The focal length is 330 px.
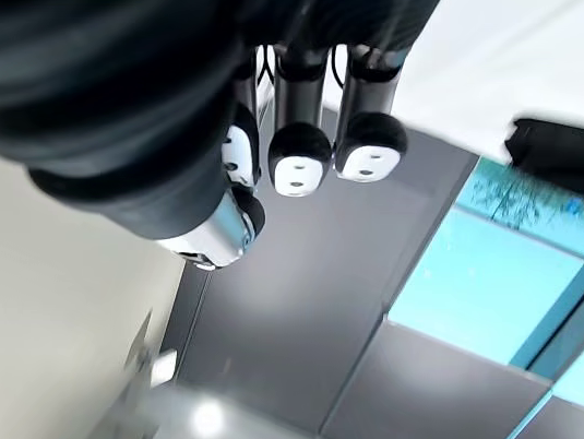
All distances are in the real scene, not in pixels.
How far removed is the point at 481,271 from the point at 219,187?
209.2 centimetres

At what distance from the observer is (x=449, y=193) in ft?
5.720

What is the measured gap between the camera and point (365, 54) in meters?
0.096

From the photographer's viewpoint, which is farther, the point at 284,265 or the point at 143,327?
the point at 284,265

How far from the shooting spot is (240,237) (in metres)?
0.157

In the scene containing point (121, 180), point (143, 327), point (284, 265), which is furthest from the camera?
point (284, 265)

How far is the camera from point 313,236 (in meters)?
1.780

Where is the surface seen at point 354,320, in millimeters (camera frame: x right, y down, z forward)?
(351, 577, 1896)

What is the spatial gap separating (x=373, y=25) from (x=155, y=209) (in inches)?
2.61

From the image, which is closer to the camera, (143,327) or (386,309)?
(143,327)

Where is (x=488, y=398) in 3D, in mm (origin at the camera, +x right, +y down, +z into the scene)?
(1155, 1056, 2008)

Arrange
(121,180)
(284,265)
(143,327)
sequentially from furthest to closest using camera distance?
(284,265) → (143,327) → (121,180)

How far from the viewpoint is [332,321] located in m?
1.895

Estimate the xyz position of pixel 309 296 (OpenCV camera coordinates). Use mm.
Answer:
(96, 435, 1856)

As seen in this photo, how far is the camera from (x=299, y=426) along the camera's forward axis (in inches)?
80.07

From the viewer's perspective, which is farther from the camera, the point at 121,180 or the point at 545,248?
the point at 545,248

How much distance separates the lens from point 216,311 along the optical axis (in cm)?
186.3

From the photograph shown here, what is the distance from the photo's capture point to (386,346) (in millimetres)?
1932

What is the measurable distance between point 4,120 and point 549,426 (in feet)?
9.254

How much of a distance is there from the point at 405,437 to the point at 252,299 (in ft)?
4.271

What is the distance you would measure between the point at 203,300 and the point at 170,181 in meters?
1.904

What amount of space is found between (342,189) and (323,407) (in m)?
1.342

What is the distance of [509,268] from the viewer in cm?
187.8
